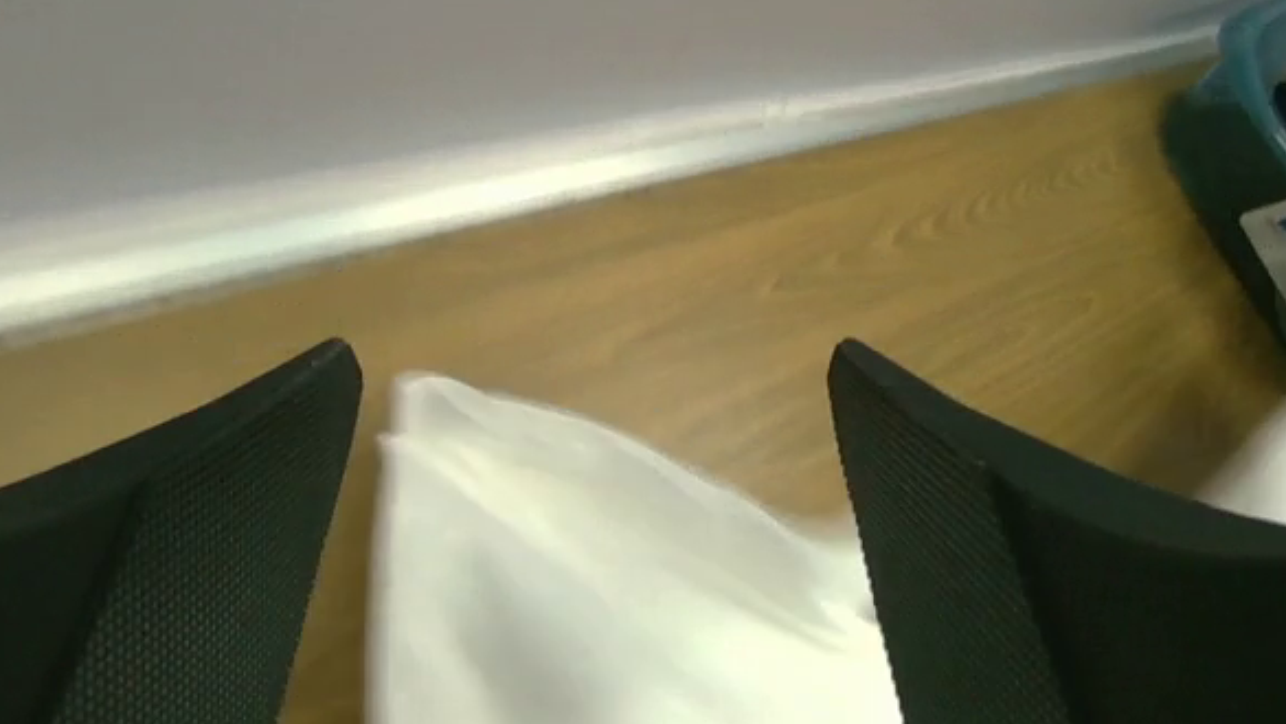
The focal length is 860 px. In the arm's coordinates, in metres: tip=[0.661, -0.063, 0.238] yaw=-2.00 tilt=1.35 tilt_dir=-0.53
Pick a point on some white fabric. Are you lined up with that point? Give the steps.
White fabric: at (587, 604)
Going straight down, the gripper lands at: (379, 521)
Gap right in the picture ≈ 0.085 m
Gap up in the picture ≈ -0.026 m
Picture right, in the arm's axes = (cos(yaw), sin(yaw)) = (cos(-2.00), sin(-2.00)) = (-0.416, -0.909)
Picture up, in the arm's axes = (-sin(yaw), cos(yaw)) = (0.909, -0.416)
Move = gap right × picture right + gap up × picture up = 0.085 × (-0.416, -0.909) + (-0.026) × (0.909, -0.416) = (-0.059, -0.066) m
New position = tip + move = (0.661, -0.063) + (-0.059, -0.066) = (0.602, -0.129) m
Length of the move = √((-0.059)² + (-0.066)²) = 0.089 m
Lined up (within 0.02 m)? 0.089 ≥ 0.02, so no
